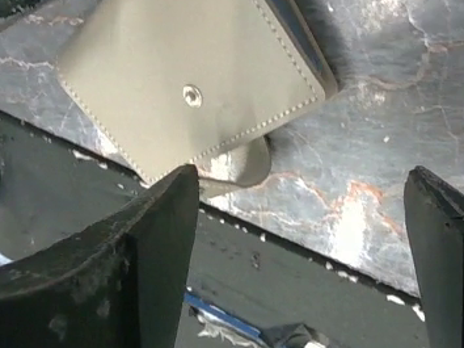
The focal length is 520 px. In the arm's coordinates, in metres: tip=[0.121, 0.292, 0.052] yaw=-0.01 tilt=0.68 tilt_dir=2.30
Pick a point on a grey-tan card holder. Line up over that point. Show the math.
Grey-tan card holder: at (197, 57)
Going straight down, the gripper lands at: (357, 126)
Gap right in the image: about -0.054 m
Gap up in the image: about 0.023 m
Image right, in the arm's axes = (cos(yaw), sin(yaw)) = (cos(-0.01), sin(-0.01)) = (1.000, -0.010)
Image up, in the arm's axes = (-sin(yaw), cos(yaw)) = (0.010, 1.000)
Move = gap right * image right + gap up * image up = -0.054 * (1.000, -0.010) + 0.023 * (0.010, 1.000) = (-0.054, 0.024) m
Target = tip + move = (0.121, 0.292) + (-0.054, 0.024) = (0.067, 0.316) m
Length of the move = sqrt((-0.054)^2 + 0.024^2) = 0.059 m
Lined up before moving (within 0.02 m)? 0.059 >= 0.02, so no
